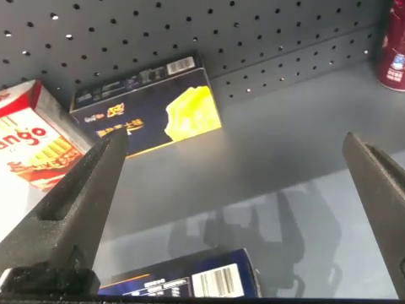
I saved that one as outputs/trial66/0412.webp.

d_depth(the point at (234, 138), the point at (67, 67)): 5.4 cm
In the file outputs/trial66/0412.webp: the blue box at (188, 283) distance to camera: 17.2 cm
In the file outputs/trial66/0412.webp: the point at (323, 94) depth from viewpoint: 37.7 cm
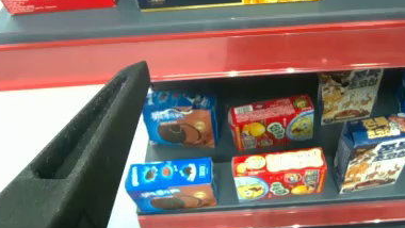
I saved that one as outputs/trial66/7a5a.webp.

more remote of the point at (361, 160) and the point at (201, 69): the point at (361, 160)
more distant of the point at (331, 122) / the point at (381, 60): the point at (331, 122)
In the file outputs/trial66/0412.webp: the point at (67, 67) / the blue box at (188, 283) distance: 26.9 cm
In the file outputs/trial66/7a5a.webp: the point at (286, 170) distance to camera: 56.1 cm
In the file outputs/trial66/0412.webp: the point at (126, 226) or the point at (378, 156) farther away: the point at (126, 226)
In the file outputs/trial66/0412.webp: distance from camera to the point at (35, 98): 29.8 cm
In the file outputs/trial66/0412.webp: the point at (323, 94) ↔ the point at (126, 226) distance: 31.0 cm
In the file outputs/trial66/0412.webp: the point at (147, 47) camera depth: 32.0 cm
